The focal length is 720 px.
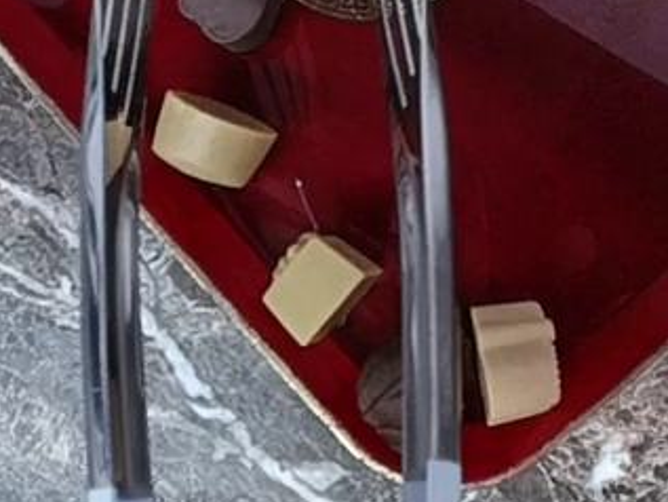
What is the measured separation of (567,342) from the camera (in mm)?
165

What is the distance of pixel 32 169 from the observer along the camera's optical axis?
7.14 inches

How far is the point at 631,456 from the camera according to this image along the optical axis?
0.168m

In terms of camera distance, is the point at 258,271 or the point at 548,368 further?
the point at 258,271

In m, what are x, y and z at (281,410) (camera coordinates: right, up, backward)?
(-0.013, -0.040, -0.179)

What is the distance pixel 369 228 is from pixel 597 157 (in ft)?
0.185

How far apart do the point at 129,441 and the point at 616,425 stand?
0.136 m

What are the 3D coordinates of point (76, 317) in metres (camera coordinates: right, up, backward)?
(-0.069, -0.017, -0.184)

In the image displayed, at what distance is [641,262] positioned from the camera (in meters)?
0.161

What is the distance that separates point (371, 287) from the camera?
0.558ft

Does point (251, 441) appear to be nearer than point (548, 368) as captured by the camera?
No

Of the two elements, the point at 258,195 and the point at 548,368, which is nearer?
the point at 548,368

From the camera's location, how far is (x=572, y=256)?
0.164 meters

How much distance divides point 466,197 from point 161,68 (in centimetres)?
8.0

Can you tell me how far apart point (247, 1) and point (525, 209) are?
78 millimetres

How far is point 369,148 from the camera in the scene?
0.167 m

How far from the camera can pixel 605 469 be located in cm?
16.9

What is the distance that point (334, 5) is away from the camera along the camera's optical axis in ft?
0.539

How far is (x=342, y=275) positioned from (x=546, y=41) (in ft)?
0.240

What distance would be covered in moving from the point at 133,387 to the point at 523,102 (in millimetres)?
121

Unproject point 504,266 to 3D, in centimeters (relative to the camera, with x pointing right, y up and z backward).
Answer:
(4.0, -0.3, -16.6)
